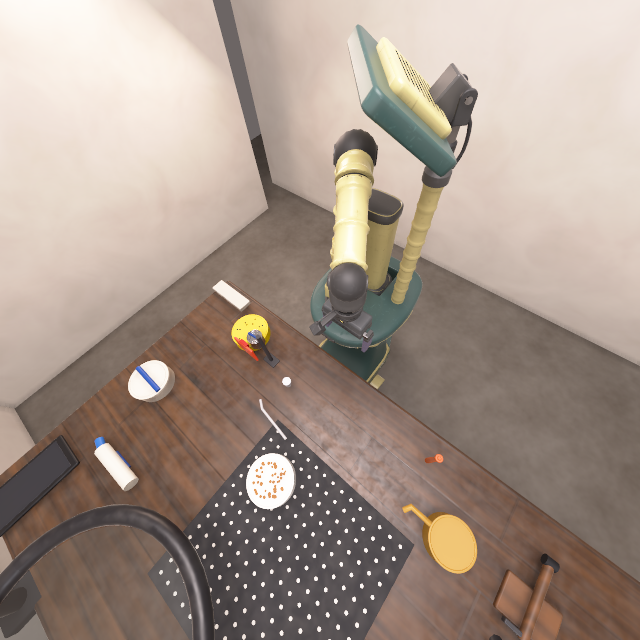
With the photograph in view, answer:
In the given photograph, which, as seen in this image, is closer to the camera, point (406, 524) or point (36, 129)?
point (406, 524)

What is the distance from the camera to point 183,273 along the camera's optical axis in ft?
7.72

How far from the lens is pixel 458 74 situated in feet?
1.42

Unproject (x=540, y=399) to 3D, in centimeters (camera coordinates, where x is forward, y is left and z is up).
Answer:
(169.1, -134.1, -48.4)

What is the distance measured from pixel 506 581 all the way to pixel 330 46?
8.138ft

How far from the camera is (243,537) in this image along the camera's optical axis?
2.780 ft

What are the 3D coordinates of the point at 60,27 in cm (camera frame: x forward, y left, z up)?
(118.7, 110.8, 124.9)

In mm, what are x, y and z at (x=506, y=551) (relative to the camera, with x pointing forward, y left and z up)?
(796, -534, -663)

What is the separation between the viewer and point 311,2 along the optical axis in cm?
150.9

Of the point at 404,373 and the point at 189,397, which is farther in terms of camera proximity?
the point at 404,373

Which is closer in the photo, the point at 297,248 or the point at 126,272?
the point at 126,272

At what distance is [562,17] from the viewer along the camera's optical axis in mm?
1019

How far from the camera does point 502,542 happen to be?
80.7 centimetres

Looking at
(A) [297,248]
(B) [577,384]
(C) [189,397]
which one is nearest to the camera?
(C) [189,397]

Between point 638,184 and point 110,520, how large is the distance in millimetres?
2226

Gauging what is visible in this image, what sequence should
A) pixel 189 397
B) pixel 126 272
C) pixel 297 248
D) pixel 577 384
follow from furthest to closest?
pixel 297 248 → pixel 126 272 → pixel 577 384 → pixel 189 397

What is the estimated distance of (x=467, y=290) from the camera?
2108mm

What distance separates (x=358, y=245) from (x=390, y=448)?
73.5cm

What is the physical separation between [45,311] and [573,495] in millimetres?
3173

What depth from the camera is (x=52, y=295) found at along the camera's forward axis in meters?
1.69

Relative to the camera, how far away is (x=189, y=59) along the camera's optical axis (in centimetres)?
159.6

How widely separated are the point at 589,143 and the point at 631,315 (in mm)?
1021

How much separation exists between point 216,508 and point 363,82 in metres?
1.13
